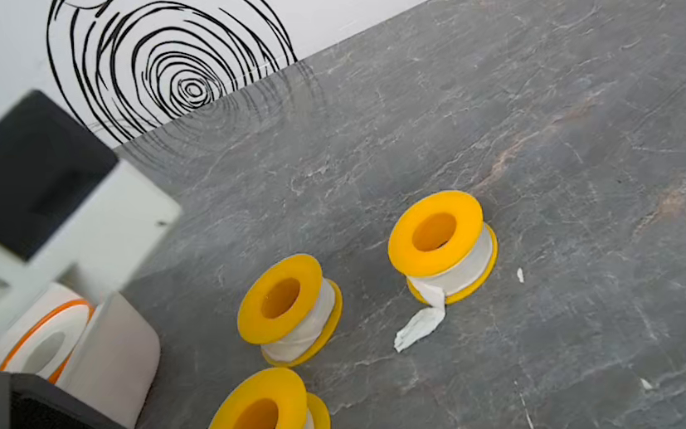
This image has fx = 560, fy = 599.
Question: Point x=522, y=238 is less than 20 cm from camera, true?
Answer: Nope.

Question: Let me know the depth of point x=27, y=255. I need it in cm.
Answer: 14.4 cm.

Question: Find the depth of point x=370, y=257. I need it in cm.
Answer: 36.4 cm.

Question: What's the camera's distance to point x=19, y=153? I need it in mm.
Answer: 142 mm.

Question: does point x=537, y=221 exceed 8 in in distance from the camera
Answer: Yep.

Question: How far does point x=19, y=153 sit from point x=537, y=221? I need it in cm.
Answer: 24.7 cm.

